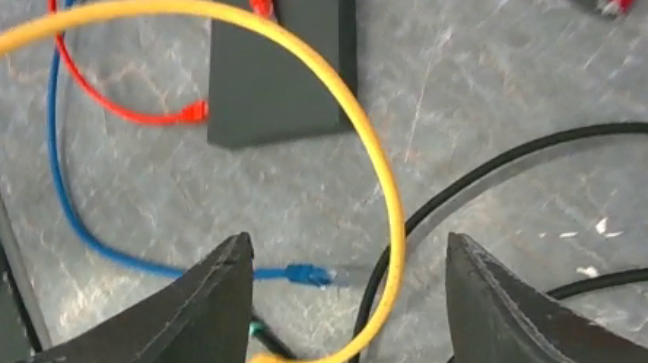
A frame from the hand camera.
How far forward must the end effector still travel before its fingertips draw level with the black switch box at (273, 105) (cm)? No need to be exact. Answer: 20 centimeters
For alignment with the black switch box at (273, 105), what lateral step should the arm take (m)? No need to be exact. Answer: left: 0.05 meters
